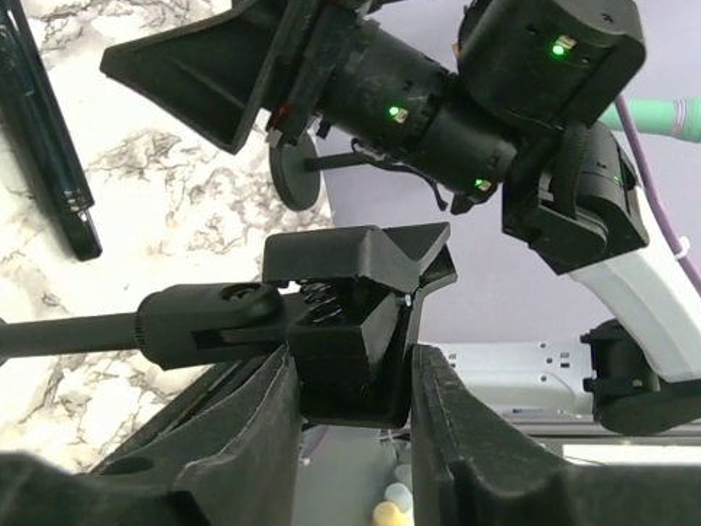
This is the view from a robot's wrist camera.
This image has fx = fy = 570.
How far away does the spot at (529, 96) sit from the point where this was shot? 260mm
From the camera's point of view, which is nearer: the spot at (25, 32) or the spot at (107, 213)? The spot at (25, 32)
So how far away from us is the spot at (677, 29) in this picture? 639mm
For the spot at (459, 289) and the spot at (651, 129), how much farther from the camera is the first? 285mm
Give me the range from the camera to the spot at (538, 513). 42mm
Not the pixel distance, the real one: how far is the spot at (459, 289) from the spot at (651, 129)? 363mm
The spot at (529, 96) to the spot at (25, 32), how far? 295mm
